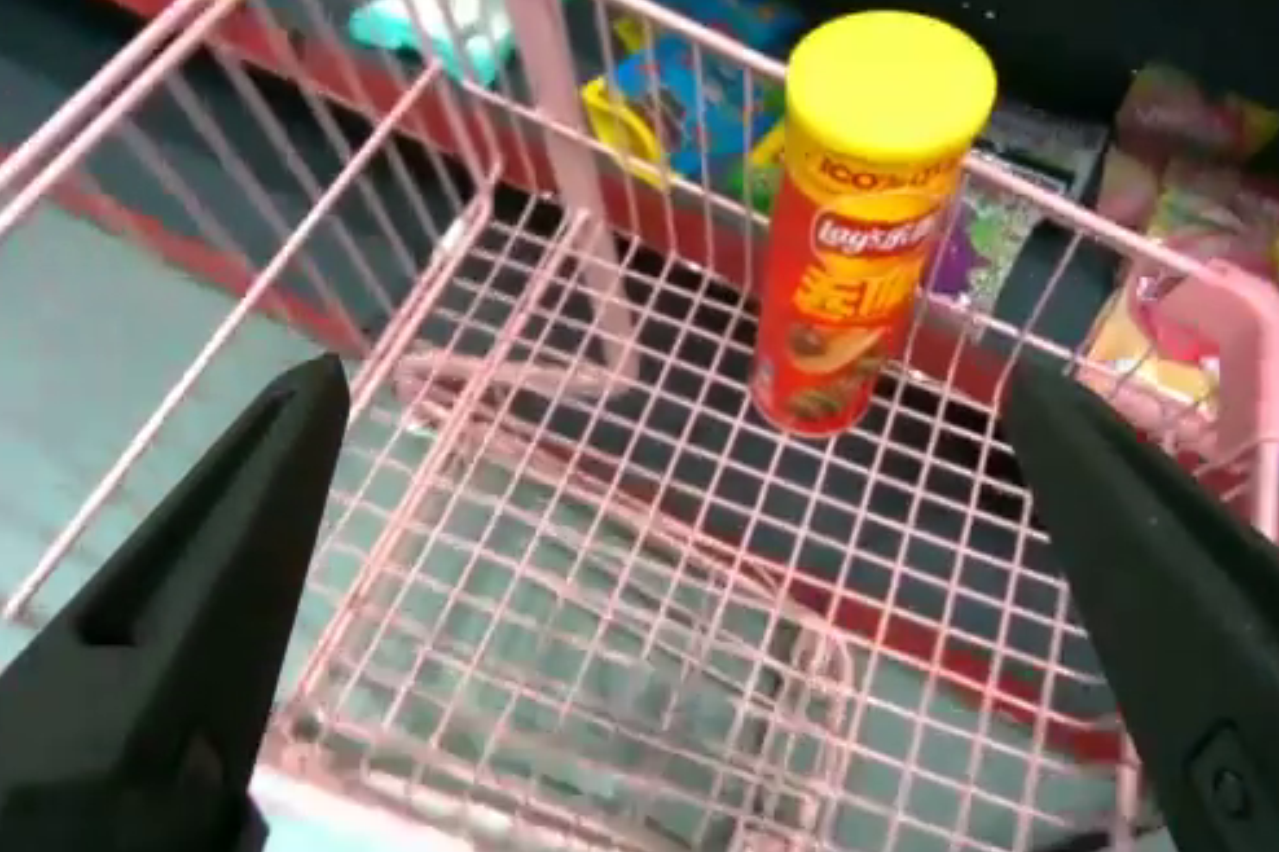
### please estimate depth for the yellow lid
0.280 m.

### To grasp the yellow lid, what opening width is needed?
0.068 m.

